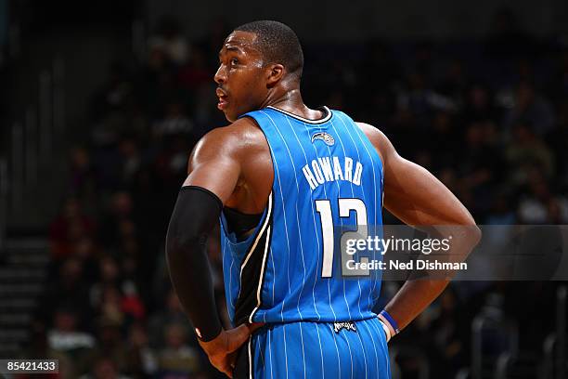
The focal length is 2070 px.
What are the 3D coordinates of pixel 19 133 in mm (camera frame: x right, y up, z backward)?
(-3628, 769, -28281)

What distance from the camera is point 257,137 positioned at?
6805mm

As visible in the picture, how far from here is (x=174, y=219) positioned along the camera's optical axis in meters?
6.41

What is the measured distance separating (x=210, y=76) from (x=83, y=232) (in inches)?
179

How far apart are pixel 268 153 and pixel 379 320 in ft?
3.06

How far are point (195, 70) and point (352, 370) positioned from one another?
2101cm

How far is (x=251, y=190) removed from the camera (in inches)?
265

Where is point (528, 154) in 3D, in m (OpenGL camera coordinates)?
(2.62, 0.37, -22.12)

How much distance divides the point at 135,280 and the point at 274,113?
15.2 m

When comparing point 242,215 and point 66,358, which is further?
point 66,358

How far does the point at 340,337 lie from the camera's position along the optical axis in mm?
6848

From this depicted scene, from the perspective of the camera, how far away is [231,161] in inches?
261

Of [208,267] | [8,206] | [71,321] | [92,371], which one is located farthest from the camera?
[8,206]

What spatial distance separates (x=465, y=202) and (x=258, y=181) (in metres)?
14.2

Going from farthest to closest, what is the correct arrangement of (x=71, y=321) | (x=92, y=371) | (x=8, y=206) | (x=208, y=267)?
1. (x=8, y=206)
2. (x=71, y=321)
3. (x=92, y=371)
4. (x=208, y=267)

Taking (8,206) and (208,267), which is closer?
(208,267)

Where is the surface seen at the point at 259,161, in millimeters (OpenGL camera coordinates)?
(-80, 92, -6719)

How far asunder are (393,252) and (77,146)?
2073cm

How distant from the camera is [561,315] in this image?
53.5 feet

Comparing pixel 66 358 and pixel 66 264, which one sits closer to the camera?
pixel 66 358

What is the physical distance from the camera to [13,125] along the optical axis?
29.0 metres

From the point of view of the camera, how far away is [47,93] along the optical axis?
3044 cm

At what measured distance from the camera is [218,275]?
20687 millimetres
